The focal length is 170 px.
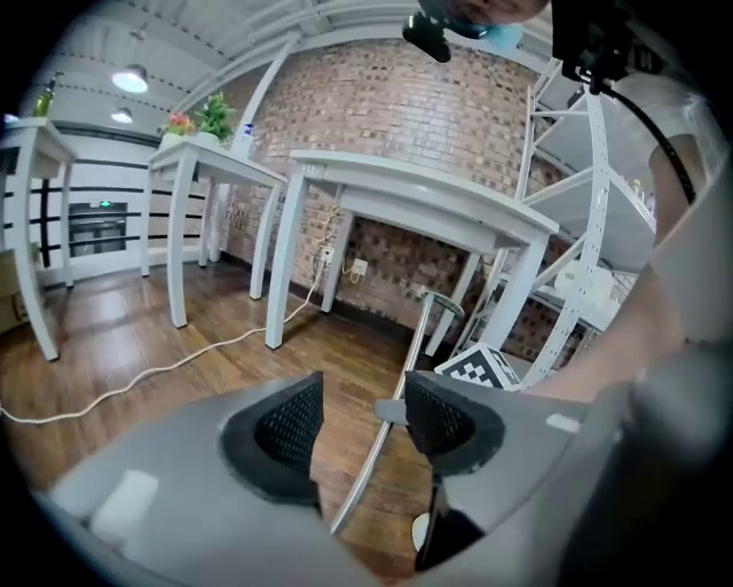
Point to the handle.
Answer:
[372, 459]

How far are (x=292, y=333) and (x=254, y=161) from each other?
58.75 inches

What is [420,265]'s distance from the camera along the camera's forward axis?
97.7cm

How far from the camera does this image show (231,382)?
1.477 ft

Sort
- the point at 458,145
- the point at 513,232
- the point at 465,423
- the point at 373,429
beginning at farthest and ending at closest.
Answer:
the point at 458,145, the point at 373,429, the point at 513,232, the point at 465,423

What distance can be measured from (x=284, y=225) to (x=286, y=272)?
0.165 meters

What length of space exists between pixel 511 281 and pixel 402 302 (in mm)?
683

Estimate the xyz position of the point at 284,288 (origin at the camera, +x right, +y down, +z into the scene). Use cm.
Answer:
(-30.7, -1.2, 60.7)

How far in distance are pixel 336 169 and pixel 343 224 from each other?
1.773 feet

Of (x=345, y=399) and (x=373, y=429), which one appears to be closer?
(x=373, y=429)

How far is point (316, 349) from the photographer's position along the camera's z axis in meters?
0.775

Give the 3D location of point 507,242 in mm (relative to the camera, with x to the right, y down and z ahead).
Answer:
(443, -154, 447)

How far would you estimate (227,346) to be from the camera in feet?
1.883

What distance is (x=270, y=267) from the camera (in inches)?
50.01

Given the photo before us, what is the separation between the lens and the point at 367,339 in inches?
38.89

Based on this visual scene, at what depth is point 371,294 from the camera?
1092 millimetres

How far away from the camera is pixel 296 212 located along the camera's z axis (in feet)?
1.688

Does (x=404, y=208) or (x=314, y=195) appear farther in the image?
(x=314, y=195)
